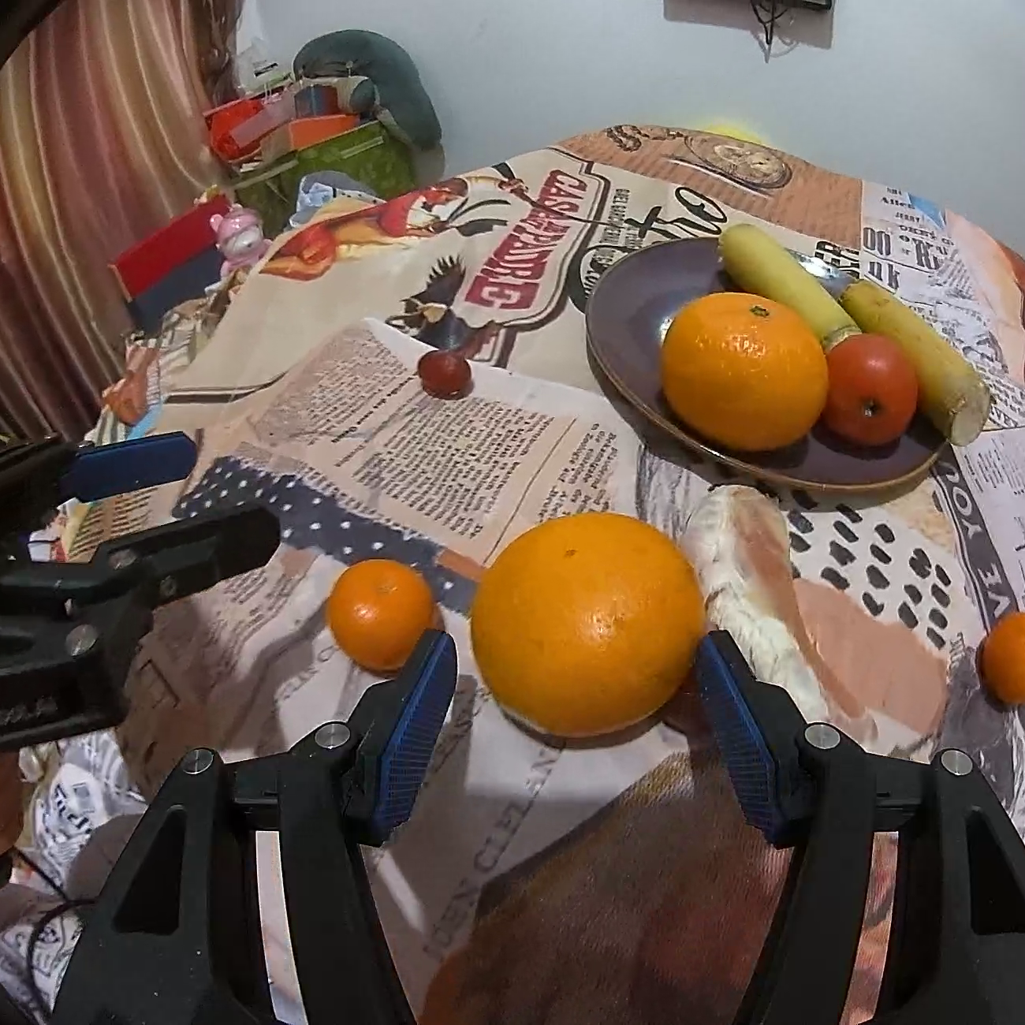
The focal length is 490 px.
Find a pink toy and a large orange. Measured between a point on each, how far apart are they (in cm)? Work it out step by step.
Pink toy: pixel (240, 229), depth ~ 60.3 cm
Large orange: pixel (587, 622), depth ~ 10.5 cm
Gap across the image ~ 80.7 cm
Depth gap = 60.3 - 10.5 = 49.8 cm
Straight-line distance = sqrt(gap across the image**2 + depth gap**2) = sqrt(80.7**2 + 49.8**2) = 94.8 cm
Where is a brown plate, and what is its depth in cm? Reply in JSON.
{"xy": [633, 308], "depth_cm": 23.2}
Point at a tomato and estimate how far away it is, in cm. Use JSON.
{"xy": [870, 387], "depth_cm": 16.4}
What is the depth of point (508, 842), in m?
0.107
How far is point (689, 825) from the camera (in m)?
0.112
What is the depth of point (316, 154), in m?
0.908
